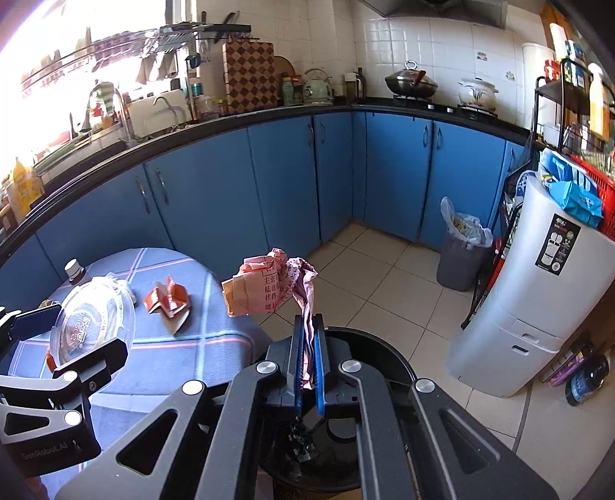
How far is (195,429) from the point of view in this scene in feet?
0.154

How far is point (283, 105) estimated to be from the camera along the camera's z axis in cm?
131.3

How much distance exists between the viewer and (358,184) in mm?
1361

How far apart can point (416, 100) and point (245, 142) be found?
3.478 ft

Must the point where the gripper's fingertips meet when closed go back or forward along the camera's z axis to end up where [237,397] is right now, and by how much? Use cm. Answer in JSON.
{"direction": "back", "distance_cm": 7.0}

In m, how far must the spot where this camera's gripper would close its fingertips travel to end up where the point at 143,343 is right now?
0.231

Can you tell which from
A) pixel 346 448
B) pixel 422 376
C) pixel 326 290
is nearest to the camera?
pixel 346 448

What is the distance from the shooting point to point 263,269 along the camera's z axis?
0.116m

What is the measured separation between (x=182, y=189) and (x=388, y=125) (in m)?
1.013

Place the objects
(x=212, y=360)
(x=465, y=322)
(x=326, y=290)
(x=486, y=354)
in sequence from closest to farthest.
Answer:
(x=212, y=360), (x=486, y=354), (x=465, y=322), (x=326, y=290)

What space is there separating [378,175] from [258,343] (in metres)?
1.227

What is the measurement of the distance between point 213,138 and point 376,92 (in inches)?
54.55

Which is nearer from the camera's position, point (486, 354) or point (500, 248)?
point (486, 354)

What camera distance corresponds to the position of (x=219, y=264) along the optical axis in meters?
0.839

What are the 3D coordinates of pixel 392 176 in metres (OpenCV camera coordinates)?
(0.470, -0.467, 1.183)

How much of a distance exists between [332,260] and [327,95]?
40.68 inches

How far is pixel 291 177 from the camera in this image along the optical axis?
0.968 metres

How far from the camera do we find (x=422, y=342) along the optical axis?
33.09 inches

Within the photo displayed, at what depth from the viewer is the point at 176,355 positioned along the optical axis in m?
0.216

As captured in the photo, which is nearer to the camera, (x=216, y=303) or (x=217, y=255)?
(x=216, y=303)

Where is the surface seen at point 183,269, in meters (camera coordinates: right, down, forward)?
(-0.193, 0.012, 0.333)

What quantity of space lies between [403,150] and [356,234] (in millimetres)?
604

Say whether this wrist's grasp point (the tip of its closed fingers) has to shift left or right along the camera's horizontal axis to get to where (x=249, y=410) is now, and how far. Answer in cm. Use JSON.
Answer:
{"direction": "left", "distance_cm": 1.7}

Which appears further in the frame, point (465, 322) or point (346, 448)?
point (465, 322)

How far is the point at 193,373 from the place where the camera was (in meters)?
0.200

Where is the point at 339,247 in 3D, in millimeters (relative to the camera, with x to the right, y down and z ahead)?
(191, -78, 1369)

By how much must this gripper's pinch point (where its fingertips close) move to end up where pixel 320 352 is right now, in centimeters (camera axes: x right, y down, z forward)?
(0.4, -0.2, -4.4)
